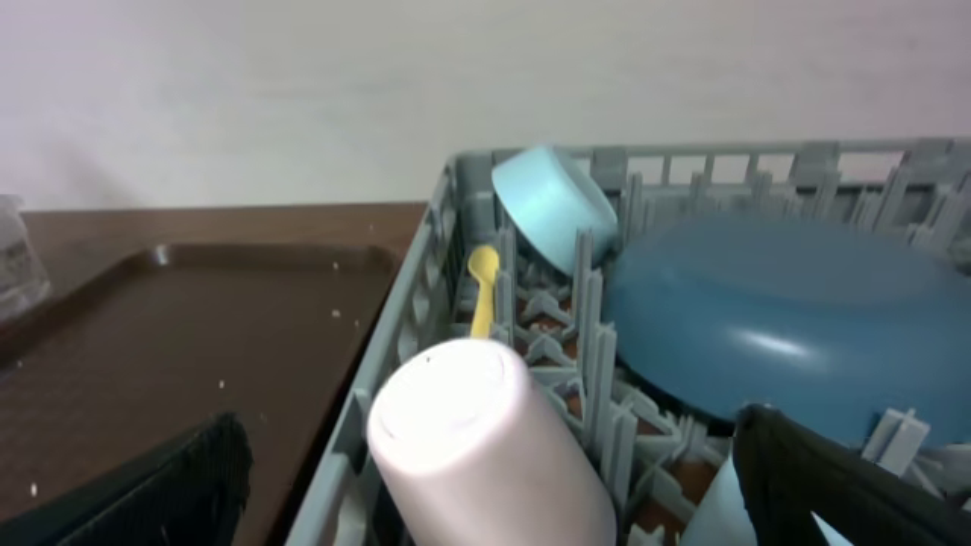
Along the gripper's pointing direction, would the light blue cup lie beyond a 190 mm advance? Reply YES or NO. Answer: YES
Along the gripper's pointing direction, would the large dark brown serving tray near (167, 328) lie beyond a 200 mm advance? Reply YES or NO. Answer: YES
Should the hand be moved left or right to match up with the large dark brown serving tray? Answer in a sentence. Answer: The side of the gripper that the large dark brown serving tray is on is the left.
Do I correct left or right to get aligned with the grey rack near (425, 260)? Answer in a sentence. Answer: To bring the tool in line with the grey rack, nudge it left.
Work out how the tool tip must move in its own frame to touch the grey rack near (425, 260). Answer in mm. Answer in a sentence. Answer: Measured from the fingertips in gripper coordinates, the grey rack near (425, 260) lies 37 mm to the left, 53 mm down and 216 mm forward.
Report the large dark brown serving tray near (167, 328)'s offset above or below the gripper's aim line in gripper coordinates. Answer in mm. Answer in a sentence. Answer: The TCP, moving up or down in the gripper frame to center on the large dark brown serving tray near (167, 328), needs to go 146 mm down.
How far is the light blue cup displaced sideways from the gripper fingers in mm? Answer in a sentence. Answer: The off-center distance of the light blue cup from the gripper centerline is 51 mm to the right.
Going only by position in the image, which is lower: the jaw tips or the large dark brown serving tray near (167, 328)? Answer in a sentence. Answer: The jaw tips are lower in the image.
